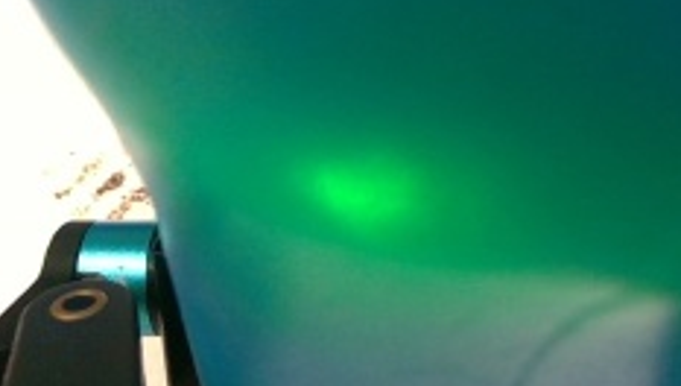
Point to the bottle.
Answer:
(472, 65)

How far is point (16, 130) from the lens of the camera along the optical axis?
0.738ft

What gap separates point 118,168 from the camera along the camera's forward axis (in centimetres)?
21.5

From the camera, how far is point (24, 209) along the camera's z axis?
0.668 ft

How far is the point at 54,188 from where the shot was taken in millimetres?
209
